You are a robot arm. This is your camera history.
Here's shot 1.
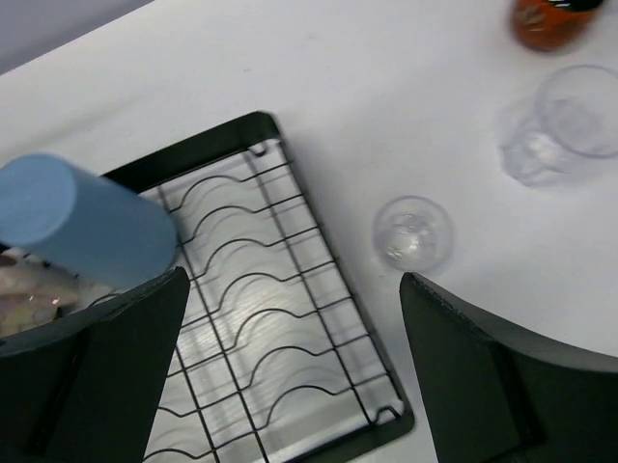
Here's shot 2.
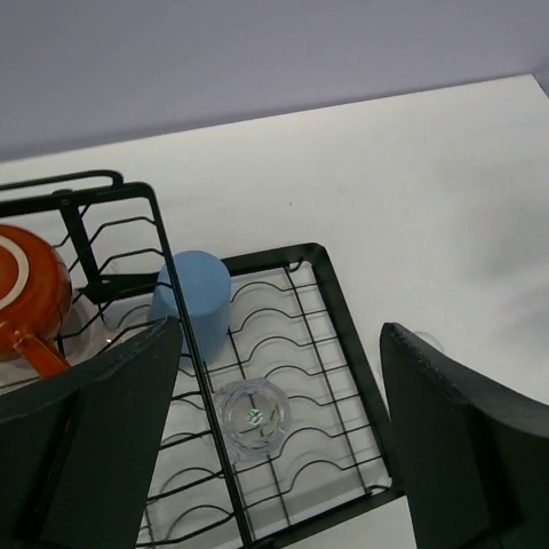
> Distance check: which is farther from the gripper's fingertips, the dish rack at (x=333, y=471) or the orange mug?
dish rack
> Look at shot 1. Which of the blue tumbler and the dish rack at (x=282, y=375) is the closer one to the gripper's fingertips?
blue tumbler
